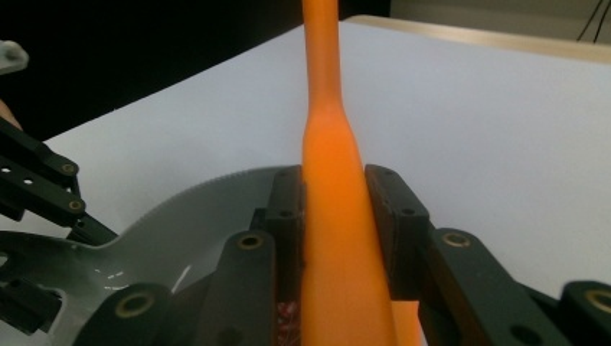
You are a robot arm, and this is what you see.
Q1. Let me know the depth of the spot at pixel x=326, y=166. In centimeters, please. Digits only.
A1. 11.3

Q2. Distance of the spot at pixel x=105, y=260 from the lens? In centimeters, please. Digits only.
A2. 16.5

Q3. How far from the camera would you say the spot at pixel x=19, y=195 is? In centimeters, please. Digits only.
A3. 15.8

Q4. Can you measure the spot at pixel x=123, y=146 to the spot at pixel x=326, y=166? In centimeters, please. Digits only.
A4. 25.7

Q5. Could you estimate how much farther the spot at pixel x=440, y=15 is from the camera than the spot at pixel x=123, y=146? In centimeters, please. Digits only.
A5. 101.3

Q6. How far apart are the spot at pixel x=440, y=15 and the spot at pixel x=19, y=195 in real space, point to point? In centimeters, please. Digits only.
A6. 151.7

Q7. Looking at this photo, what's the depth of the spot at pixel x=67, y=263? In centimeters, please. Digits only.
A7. 16.5

